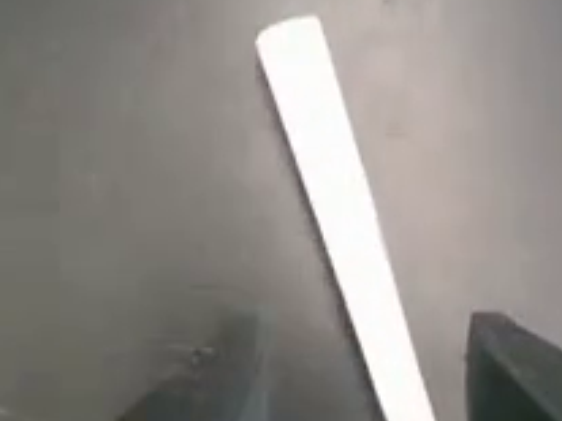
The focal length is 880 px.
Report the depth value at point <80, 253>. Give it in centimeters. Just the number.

17.8

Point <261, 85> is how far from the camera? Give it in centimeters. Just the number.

18.5

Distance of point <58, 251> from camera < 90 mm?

no

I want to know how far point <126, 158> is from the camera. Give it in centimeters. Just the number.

18.1

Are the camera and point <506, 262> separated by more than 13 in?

no

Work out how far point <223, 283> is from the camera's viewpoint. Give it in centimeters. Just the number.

17.8

